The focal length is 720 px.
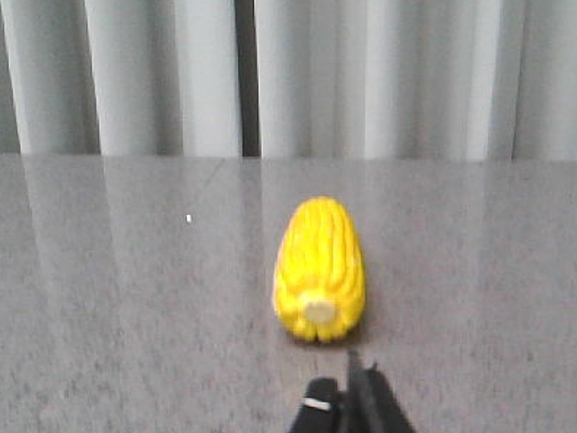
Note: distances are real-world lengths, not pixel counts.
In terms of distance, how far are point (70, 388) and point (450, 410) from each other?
0.596 ft

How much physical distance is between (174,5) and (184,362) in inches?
18.91

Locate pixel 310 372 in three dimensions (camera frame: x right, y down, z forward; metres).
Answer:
(0.011, 0.079, 0.362)

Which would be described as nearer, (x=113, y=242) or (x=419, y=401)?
(x=419, y=401)

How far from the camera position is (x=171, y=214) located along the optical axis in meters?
0.606

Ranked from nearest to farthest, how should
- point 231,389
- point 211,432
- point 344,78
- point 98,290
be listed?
point 211,432
point 231,389
point 98,290
point 344,78

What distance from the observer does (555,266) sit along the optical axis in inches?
18.97

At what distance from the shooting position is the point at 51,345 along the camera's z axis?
395 mm

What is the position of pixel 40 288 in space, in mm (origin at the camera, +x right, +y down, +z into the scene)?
(-155, 46, 465)

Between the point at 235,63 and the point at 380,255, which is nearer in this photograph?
the point at 380,255

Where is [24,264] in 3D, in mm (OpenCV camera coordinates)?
(-179, 33, 506)

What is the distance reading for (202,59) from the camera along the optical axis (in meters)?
0.760

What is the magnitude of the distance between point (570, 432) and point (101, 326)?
0.255 metres

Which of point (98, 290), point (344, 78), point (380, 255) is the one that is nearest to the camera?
point (98, 290)

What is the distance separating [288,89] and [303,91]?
1.7 centimetres

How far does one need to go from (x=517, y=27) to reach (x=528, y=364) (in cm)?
45.2

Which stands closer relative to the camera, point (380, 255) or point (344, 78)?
point (380, 255)

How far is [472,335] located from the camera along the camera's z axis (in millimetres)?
393

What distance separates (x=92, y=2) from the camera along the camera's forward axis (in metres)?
0.747

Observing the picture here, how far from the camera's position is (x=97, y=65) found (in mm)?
772

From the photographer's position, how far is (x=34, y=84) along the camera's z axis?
78.3cm

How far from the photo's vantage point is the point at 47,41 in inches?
30.58

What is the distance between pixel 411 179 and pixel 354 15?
0.575 feet
